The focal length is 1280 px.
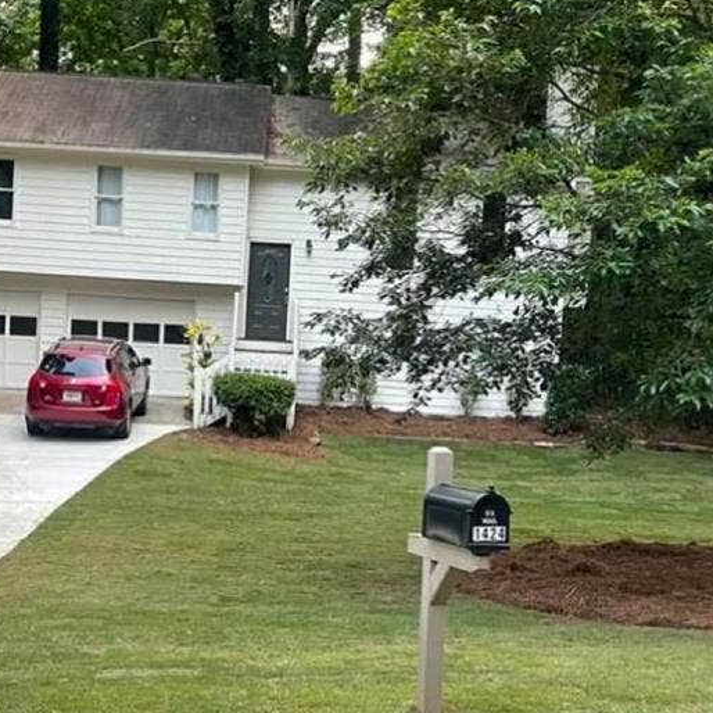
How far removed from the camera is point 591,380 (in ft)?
37.7

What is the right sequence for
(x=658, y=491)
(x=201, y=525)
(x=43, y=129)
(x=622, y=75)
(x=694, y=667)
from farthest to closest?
(x=43, y=129) → (x=658, y=491) → (x=201, y=525) → (x=622, y=75) → (x=694, y=667)

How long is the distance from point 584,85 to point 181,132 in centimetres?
1706

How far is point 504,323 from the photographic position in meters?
11.7

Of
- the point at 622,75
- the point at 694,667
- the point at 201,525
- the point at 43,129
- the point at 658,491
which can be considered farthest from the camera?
the point at 43,129

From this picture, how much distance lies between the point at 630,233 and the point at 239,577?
513 centimetres

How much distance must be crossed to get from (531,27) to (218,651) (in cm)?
634

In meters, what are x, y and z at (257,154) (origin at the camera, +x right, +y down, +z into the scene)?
(-2.14, -4.33, 27.66)

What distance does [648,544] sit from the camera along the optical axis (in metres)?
14.3

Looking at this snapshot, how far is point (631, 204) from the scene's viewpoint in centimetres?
949

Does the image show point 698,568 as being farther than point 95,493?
No

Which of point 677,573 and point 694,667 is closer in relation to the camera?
point 694,667

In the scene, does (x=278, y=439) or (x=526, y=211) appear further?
(x=278, y=439)

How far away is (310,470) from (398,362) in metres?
8.33

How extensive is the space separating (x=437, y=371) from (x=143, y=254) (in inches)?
601

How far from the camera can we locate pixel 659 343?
35.3ft

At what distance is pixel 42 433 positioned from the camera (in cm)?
2229

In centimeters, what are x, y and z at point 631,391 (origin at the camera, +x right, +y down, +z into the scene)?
(240, 32, 1133)

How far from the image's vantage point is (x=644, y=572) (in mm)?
12299

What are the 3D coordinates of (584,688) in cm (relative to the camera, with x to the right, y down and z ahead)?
(122, 178, 686)

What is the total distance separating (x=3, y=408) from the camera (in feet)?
84.1

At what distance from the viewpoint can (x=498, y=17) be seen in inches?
460

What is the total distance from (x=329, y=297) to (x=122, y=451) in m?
8.94
